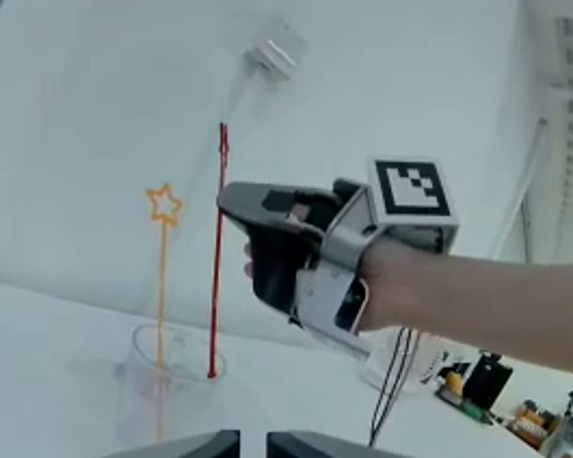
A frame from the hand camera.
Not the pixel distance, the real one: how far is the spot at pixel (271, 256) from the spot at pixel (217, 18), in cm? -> 40.8 centimetres or so.
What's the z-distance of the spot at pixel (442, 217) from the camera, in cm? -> Its depth is about 23.3 centimetres.
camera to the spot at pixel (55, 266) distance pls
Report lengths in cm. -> The camera is 40.8 centimetres from the spot at pixel (55, 266).
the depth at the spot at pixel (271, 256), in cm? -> Around 28.0 centimetres.
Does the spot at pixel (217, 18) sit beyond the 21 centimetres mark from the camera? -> yes
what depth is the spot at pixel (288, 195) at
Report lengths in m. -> Roughly 0.268 metres.
